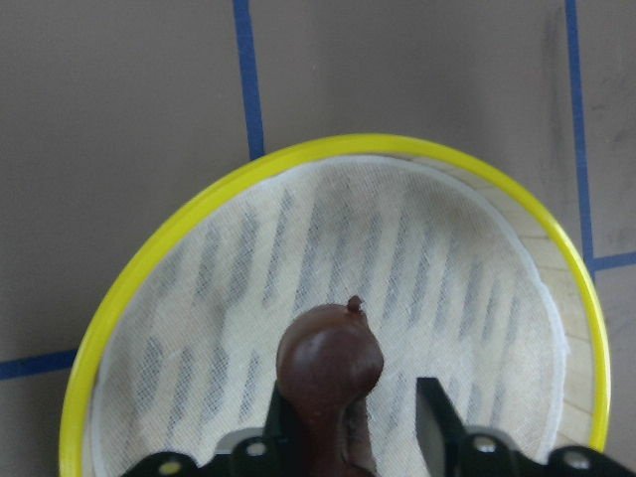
- What is the distance between the point at (175, 55) and the point at (151, 150), measured point to point?
[a] 101 mm
[b] 57 mm
[c] 32 mm
[d] 180 mm
- [b] 57 mm
- How far away does the point at (126, 456) sit from the point where this was shot?
[a] 199 mm
[b] 92 mm
- [a] 199 mm
- Is the point at (151, 150) less than 100 mm out from the lens?
[a] No
[b] Yes
- [a] No
- Of the two, the point at (175, 55) and the point at (361, 399), which is closest to the camera?
[a] the point at (361, 399)
[b] the point at (175, 55)
- [a] the point at (361, 399)
